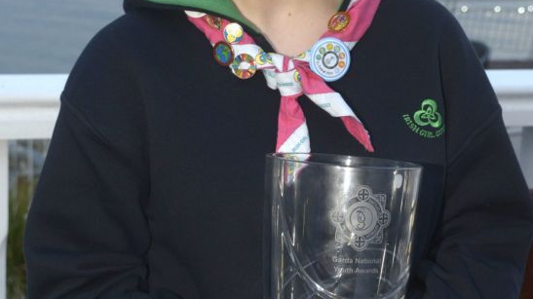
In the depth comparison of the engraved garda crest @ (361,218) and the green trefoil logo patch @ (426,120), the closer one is the engraved garda crest.
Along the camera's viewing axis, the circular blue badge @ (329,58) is 7 feet out.
